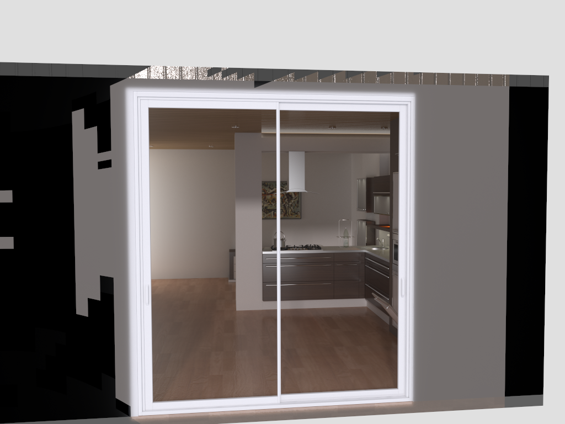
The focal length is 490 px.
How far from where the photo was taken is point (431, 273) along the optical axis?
13.7ft

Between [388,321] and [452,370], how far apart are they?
2.41m

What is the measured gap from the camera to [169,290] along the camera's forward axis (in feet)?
29.7

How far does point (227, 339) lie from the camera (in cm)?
599

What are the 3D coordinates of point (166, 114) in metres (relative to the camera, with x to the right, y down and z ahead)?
(-1.33, -1.12, 5.64)

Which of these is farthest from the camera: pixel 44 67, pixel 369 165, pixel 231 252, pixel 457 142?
pixel 231 252

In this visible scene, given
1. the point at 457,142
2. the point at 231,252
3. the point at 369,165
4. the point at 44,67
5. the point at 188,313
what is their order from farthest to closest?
the point at 231,252 → the point at 369,165 → the point at 188,313 → the point at 457,142 → the point at 44,67

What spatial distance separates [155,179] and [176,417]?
6.81m

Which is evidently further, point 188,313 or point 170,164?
point 170,164

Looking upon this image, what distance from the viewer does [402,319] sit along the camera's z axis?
4.23 meters

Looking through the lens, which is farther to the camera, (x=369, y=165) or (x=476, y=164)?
(x=369, y=165)

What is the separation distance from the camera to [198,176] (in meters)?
10.2

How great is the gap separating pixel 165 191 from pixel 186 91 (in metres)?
6.51

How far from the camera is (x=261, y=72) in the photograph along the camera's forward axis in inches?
156

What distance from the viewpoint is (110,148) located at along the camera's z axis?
3.84 m

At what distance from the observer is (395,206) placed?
6.10 metres

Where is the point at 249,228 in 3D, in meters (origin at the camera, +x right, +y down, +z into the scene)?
(-0.50, 0.26, 7.44)

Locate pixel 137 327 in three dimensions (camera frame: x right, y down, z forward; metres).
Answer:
(-1.17, 0.92, 3.93)

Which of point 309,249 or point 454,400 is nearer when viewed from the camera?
point 454,400

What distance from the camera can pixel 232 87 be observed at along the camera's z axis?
12.9 ft

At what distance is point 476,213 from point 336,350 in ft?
7.61

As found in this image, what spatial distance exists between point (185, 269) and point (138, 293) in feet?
21.1

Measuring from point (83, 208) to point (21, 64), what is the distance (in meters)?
1.19
